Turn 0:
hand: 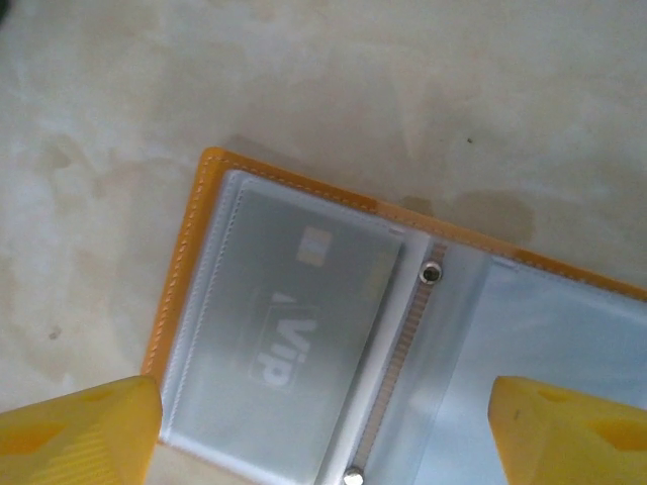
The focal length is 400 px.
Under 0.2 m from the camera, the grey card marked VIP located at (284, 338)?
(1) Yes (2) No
1
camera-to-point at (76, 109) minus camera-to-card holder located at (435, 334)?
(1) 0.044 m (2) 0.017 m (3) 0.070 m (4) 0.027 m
4
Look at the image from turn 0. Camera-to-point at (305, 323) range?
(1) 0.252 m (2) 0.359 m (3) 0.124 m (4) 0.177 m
3
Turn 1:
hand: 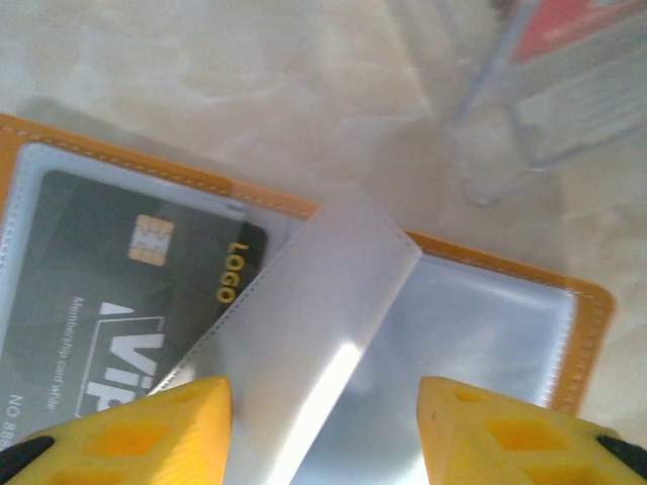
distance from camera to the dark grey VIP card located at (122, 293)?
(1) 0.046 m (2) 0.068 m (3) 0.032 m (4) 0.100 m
4
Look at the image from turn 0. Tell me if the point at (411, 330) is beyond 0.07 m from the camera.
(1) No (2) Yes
2
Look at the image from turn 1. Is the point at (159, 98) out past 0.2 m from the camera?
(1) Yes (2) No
2
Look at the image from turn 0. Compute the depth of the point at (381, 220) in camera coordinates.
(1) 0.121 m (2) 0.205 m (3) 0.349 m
1
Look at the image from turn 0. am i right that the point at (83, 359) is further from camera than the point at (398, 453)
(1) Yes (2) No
1
